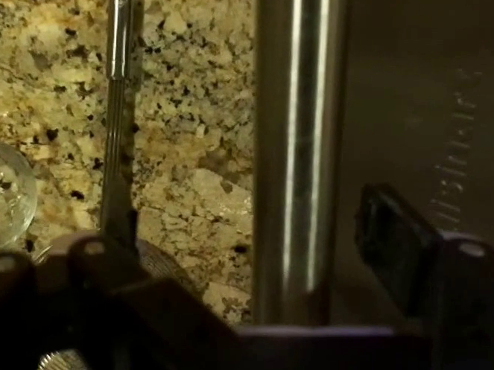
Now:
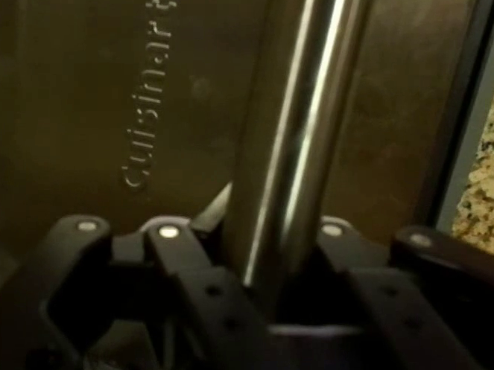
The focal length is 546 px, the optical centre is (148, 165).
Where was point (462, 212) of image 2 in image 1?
out of view
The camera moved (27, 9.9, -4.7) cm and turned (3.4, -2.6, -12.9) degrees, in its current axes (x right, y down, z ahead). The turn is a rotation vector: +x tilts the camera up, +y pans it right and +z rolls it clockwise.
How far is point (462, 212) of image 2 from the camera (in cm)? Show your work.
In image 1: out of view, so can't triangulate
Depth by eye ~ 43.5 cm
